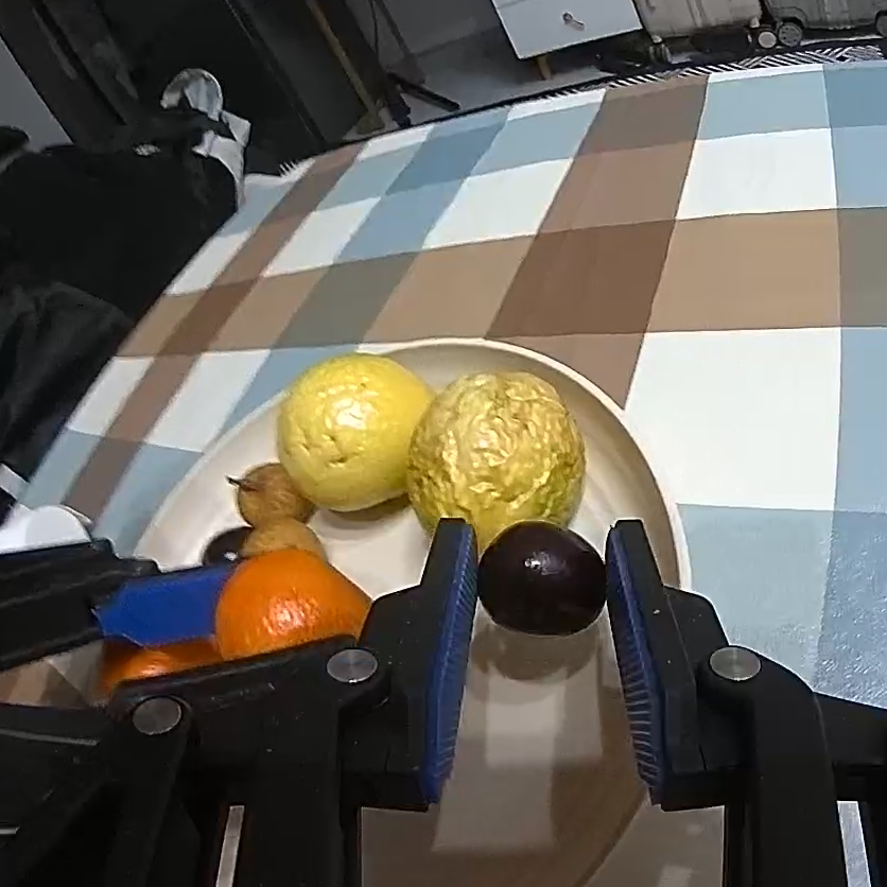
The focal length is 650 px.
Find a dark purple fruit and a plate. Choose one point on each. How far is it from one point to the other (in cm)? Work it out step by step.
Dark purple fruit: at (540, 576), depth ~ 12.0 cm
Plate: at (546, 792), depth ~ 13.5 cm
Offset across the image ~ 6.1 cm
Depth offset = 13.5 - 12.0 = 1.5 cm
Straight-line distance = sqrt(offset across the image**2 + depth offset**2) = sqrt(6.1**2 + 1.5**2) = 6.3 cm
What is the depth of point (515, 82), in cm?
214.3
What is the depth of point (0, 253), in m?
0.560
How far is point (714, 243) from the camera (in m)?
0.251
